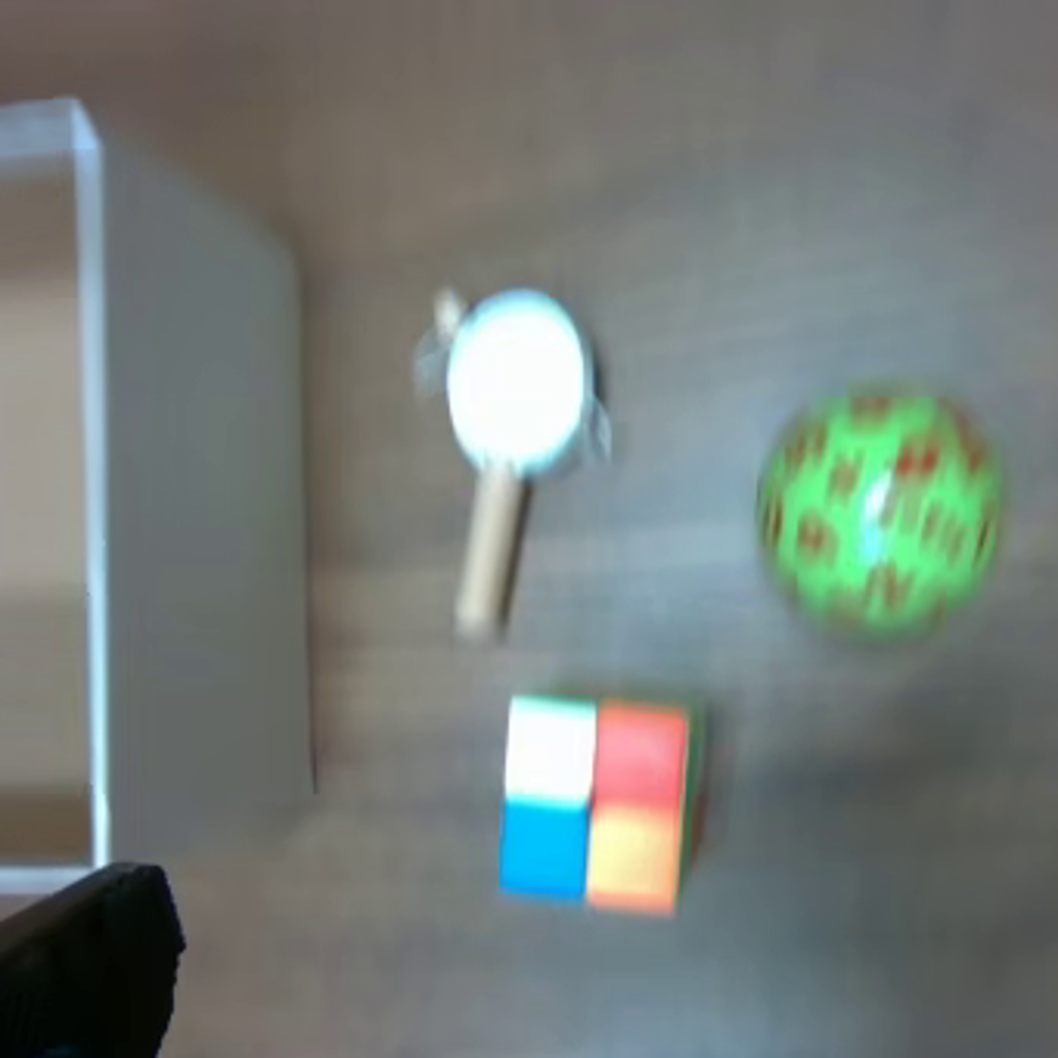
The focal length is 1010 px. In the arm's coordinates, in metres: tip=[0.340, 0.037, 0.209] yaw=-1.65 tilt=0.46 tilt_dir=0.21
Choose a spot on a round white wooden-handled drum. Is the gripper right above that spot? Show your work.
Round white wooden-handled drum: at (519, 370)
Where the gripper would land: (745, 677)
Offset right in the picture ~ -0.070 m
Offset up in the picture ~ 0.095 m
Picture right, in the arm's axes = (cos(yaw), sin(yaw)) = (cos(-1.65), sin(-1.65)) = (-0.079, -0.997)
Picture up, in the arm's axes = (-sin(yaw), cos(yaw)) = (0.997, -0.079)
Move = offset right * picture right + offset up * picture up = -0.070 * (-0.079, -0.997) + 0.095 * (0.997, -0.079) = (0.100, 0.062) m
New position = tip + move = (0.340, 0.037) + (0.100, 0.062) = (0.440, 0.099) m
Length of the move = sqrt(0.100**2 + 0.062**2) = 0.118 m
Lined up (within 0.02 m)? 0.118 >= 0.02, so no
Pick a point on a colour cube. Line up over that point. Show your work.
Colour cube: at (603, 764)
Where the gripper would land: (745, 677)
Offset right in the picture ~ -0.036 m
Offset up in the picture ~ -0.020 m
Picture right, in the arm's axes = (cos(yaw), sin(yaw)) = (cos(-1.65), sin(-1.65)) = (-0.079, -0.997)
Picture up, in the arm's axes = (-sin(yaw), cos(yaw)) = (0.997, -0.079)
Move = offset right * picture right + offset up * picture up = -0.036 * (-0.079, -0.997) + (-0.020) * (0.997, -0.079) = (-0.017, 0.037) m
New position = tip + move = (0.340, 0.037) + (-0.017, 0.037) = (0.323, 0.074) m
Length of the move = sqrt((-0.017)**2 + 0.037**2) = 0.041 m
Lined up to begin with (within 0.02 m)? 0.041 >= 0.02, so no
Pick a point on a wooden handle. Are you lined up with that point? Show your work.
Wooden handle: at (501, 485)
Where the gripper would land: (745, 677)
Offset right in the picture ~ -0.076 m
Offset up in the picture ~ 0.059 m
Picture right, in the arm's axes = (cos(yaw), sin(yaw)) = (cos(-1.65), sin(-1.65)) = (-0.079, -0.997)
Picture up, in the arm's axes = (-sin(yaw), cos(yaw)) = (0.997, -0.079)
Move = offset right * picture right + offset up * picture up = -0.076 * (-0.079, -0.997) + 0.059 * (0.997, -0.079) = (0.065, 0.071) m
New position = tip + move = (0.340, 0.037) + (0.065, 0.071) = (0.405, 0.108) m
Length of the move = sqrt(0.065**2 + 0.071**2) = 0.096 m
Lined up (within 0.02 m)? 0.096 >= 0.02, so no
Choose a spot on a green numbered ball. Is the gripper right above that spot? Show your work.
Green numbered ball: at (879, 485)
Where the gripper would land: (745, 677)
Offset right in the picture ~ 0.035 m
Offset up in the picture ~ 0.054 m
Picture right, in the arm's axes = (cos(yaw), sin(yaw)) = (cos(-1.65), sin(-1.65)) = (-0.079, -0.997)
Picture up, in the arm's axes = (-sin(yaw), cos(yaw)) = (0.997, -0.079)
Move = offset right * picture right + offset up * picture up = 0.035 * (-0.079, -0.997) + 0.054 * (0.997, -0.079) = (0.051, -0.039) m
New position = tip + move = (0.340, 0.037) + (0.051, -0.039) = (0.391, -0.002) m
Length of the move = sqrt(0.051**2 + (-0.039)**2) = 0.064 m
Lined up (within 0.02 m)? 0.064 >= 0.02, so no
